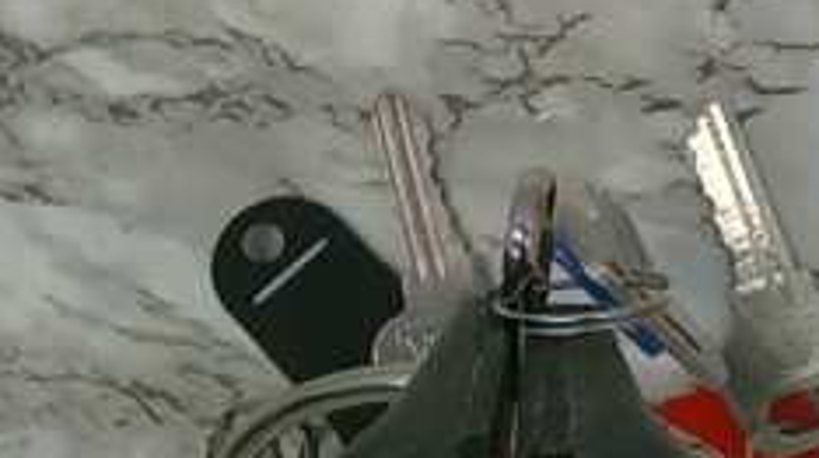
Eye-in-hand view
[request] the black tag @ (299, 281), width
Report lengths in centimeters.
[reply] ~3.0 cm
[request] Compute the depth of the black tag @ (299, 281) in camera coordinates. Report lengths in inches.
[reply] ~8.4 in
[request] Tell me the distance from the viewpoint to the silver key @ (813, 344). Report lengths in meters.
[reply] ~0.199 m
